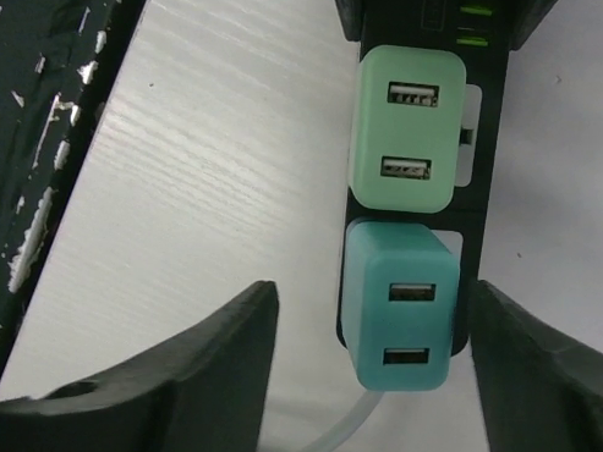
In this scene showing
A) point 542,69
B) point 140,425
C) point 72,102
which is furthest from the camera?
point 72,102

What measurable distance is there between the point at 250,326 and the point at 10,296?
0.518 feet

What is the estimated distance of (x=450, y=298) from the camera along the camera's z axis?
134 mm

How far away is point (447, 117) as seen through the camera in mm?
127

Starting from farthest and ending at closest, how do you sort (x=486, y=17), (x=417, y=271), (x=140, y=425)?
(x=486, y=17)
(x=417, y=271)
(x=140, y=425)

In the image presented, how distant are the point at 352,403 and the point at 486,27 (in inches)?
6.25

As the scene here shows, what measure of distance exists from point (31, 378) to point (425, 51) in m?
0.21

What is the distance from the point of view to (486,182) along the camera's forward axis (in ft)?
0.56

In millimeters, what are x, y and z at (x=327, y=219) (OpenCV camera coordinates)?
(11, -3, 212)

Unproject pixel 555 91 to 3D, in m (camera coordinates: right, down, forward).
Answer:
(0.098, -0.052, 0.192)

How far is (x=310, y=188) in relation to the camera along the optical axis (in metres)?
0.21

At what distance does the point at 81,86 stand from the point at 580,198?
199mm

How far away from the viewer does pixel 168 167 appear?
0.22m

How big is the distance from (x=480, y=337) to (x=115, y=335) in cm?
16.5

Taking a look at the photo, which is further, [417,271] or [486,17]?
[486,17]

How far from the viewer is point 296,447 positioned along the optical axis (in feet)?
0.77

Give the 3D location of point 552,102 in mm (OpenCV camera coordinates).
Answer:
(97, -48, 193)

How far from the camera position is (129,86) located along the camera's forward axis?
212mm

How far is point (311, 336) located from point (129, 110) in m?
0.12

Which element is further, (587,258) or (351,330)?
(587,258)

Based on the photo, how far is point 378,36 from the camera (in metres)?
0.17

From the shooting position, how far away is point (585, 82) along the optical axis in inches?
7.46

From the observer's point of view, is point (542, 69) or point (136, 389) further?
point (542, 69)
